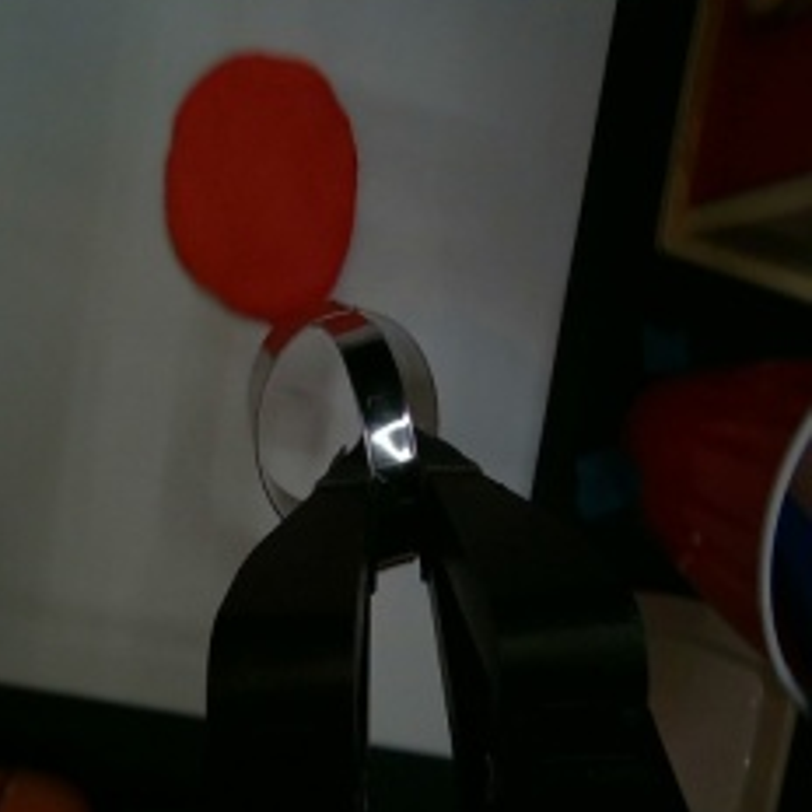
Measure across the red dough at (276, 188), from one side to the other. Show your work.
Real span ~ 8.0 cm
Opposite edges: (166, 173), (356, 200)
Span in pixels = sqrt((356 - 166)**2 + (200 - 173)**2) = 192 px
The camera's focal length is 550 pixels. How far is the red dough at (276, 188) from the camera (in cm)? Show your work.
Distance from the camera = focal length * real span / span in pixels = 550 * 8.0 / 192 = 22.9 cm
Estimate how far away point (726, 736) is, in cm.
29.8
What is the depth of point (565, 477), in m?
0.274
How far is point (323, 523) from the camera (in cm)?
9.7
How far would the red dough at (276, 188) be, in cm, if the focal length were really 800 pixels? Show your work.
Distance from the camera = focal length * real span / span in pixels = 800 * 8.0 / 192 = 33.3 cm
